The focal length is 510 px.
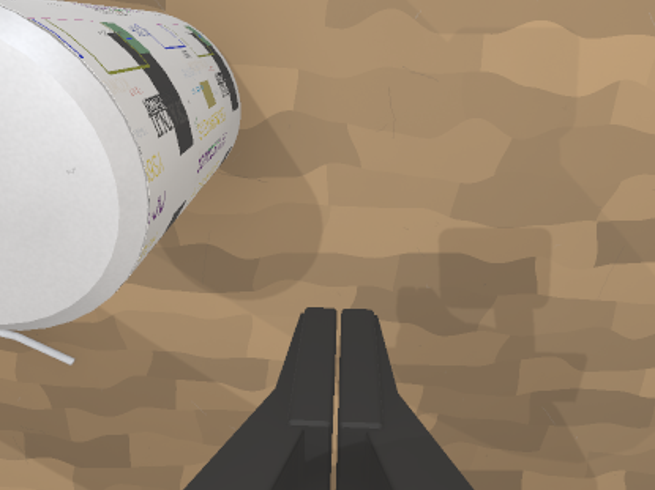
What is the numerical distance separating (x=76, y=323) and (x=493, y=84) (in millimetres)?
218

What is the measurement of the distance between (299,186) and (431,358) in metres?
0.110

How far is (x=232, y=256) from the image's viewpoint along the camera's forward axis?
9.16 inches

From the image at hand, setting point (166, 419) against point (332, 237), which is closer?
point (332, 237)

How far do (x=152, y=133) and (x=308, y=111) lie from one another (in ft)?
0.368

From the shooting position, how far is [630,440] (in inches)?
10.80

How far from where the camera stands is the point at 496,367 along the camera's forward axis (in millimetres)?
256

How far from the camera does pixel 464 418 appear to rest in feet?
0.881

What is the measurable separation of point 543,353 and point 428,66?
0.152m

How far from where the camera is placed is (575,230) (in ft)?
0.746

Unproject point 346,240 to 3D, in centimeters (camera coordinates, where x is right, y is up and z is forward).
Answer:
(0.9, 0.2, 22.9)

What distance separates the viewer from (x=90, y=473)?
284 millimetres

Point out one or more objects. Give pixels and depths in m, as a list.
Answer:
- can [62, 150]: 0.092 m

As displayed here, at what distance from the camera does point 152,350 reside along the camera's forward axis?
0.252m

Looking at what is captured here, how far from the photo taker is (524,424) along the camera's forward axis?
270mm

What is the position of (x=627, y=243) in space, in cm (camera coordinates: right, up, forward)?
(13.7, 0.1, 23.0)
